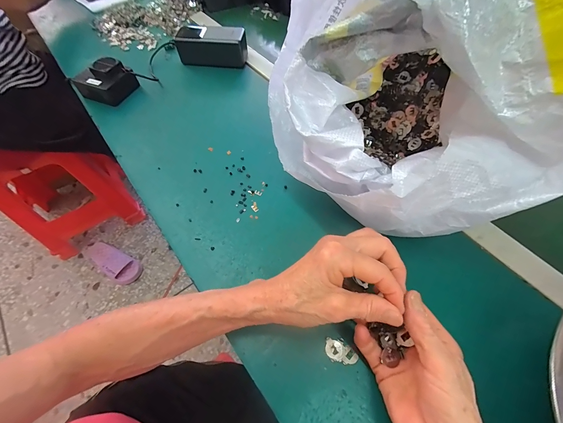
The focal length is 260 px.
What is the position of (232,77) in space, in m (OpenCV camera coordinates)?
(-0.098, -0.267, 0.521)

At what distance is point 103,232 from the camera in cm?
117.5

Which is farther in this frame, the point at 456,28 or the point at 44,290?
the point at 44,290

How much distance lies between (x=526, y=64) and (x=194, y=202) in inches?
14.07

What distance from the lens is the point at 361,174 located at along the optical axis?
9.87 inches

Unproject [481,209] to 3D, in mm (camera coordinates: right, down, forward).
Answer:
(183, -1, 239)

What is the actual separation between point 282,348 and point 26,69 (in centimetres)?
97.8

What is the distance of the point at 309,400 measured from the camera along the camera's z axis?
244 millimetres

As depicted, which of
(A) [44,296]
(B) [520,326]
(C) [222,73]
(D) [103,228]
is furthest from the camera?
(D) [103,228]

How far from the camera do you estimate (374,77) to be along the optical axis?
296mm

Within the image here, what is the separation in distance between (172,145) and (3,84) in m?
0.628

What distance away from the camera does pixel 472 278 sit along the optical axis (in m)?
0.308

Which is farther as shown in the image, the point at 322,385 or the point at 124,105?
the point at 124,105

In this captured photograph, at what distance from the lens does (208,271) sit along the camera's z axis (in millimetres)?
305

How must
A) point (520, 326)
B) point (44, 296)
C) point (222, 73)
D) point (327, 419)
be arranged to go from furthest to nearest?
point (44, 296) → point (222, 73) → point (520, 326) → point (327, 419)

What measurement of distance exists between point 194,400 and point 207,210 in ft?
0.987

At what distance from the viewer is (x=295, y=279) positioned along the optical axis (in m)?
0.220

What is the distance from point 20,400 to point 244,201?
0.266 metres

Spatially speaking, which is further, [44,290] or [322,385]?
[44,290]

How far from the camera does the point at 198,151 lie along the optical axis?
40.5 centimetres

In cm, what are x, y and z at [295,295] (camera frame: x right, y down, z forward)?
(1.1, 6.8, 21.2)

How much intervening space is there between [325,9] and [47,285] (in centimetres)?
137.0

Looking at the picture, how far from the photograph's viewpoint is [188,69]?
0.528 m
